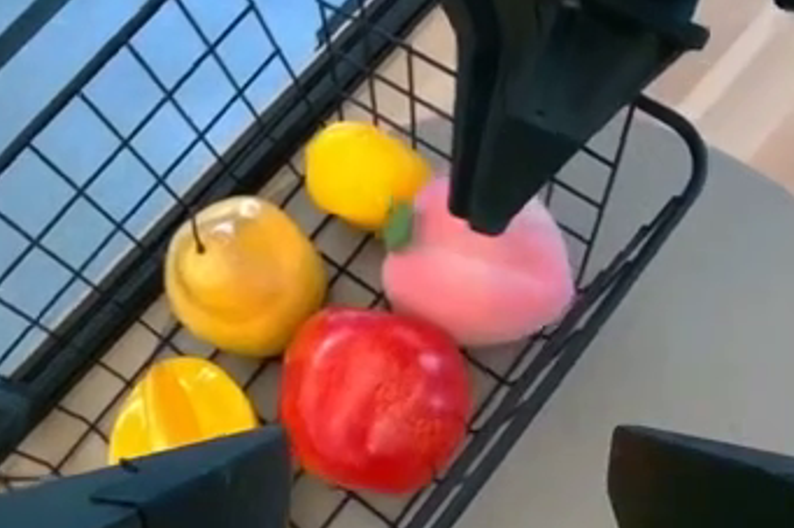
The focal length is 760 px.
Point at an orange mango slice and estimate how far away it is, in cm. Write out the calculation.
Position in the image: (185, 410)
Edge pixels: (114, 418), (238, 386)
Size in the image = √((238 − 114)² + (418 − 386)²) = 128 px
Physical size ≈ 6.0 cm
Distance = focal length × physical size ÷ size in the image = 760 × 6.0 ÷ 128 = 35.6 cm
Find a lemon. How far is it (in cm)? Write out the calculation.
Position in the image: (357, 168)
Edge pixels: (340, 218), (383, 130)
Size in the image = √((383 − 340)² + (218 − 130)²) = 98 px
Physical size ≈ 4.7 cm
Distance = focal length × physical size ÷ size in the image = 760 × 4.7 ÷ 98 = 36.4 cm
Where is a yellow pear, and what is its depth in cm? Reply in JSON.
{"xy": [240, 273], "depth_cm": 33.2}
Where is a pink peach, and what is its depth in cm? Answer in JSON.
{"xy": [480, 268], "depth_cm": 31.2}
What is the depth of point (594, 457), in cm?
34.5
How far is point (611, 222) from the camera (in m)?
0.382
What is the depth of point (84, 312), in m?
0.397
